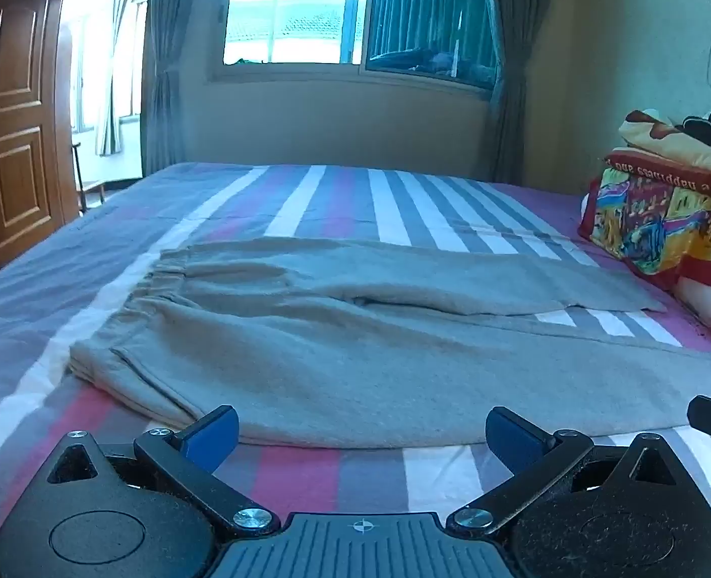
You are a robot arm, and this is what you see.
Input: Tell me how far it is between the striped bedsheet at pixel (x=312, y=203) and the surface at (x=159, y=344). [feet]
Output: 1.9
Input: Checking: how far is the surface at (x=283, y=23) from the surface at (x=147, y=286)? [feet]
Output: 7.2
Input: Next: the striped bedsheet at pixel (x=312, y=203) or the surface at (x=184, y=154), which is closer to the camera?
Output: striped bedsheet at pixel (x=312, y=203)
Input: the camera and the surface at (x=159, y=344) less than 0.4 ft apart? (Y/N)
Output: N
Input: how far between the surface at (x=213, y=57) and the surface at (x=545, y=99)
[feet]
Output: 6.4
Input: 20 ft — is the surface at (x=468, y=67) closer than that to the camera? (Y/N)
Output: Y
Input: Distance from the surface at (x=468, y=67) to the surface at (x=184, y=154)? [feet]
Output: 6.0
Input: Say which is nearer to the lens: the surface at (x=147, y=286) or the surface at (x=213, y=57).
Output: surface at (x=147, y=286)
